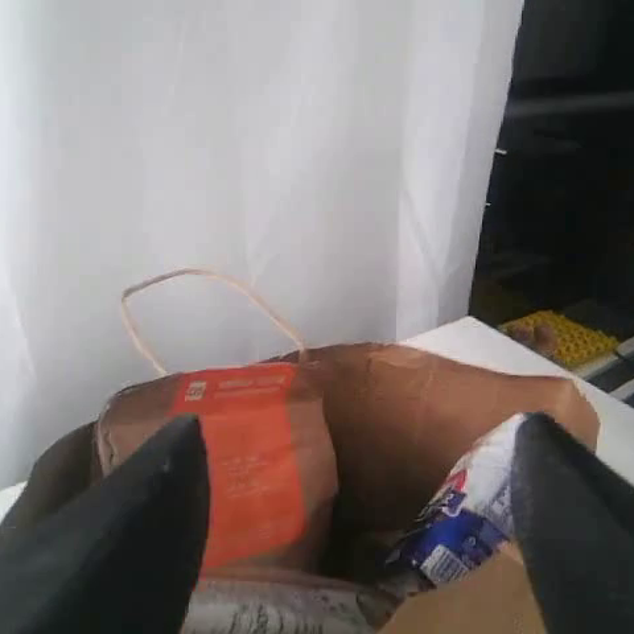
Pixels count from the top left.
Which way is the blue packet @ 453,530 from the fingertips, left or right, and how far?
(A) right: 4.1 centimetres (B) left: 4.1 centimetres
(A) right: 4.1 centimetres
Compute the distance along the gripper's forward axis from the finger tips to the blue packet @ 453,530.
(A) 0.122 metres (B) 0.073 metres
(A) 0.122 metres
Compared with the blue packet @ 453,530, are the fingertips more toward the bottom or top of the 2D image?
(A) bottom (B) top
(B) top
